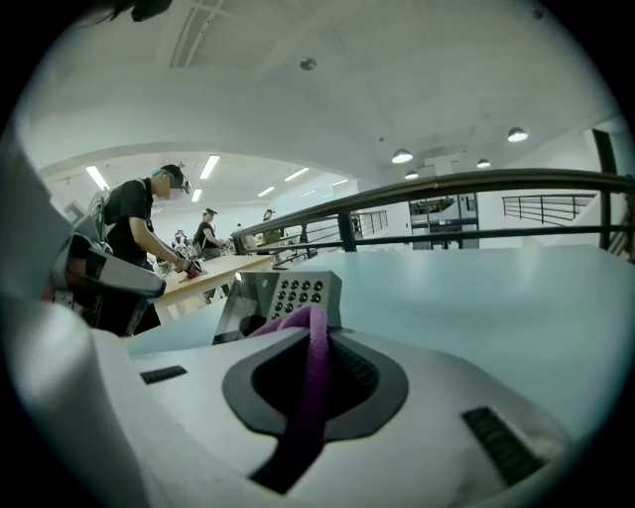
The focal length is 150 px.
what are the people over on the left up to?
Working by hand at tables
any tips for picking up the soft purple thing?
Pinch it gently near the middle and lift slowly so it doesn't snag.
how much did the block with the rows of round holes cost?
Can't tell from a photo
What depth does the camera see the spot seen at (313, 382) at? A rough figure will do. Say it as you would aloud.
seventy-six millimetres
In this picture, how far from the camera is the point at (320, 291)? A rough figure will do. Say it as you would aloud.
one hundred forty millimetres
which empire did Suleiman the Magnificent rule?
The Ottoman Empire
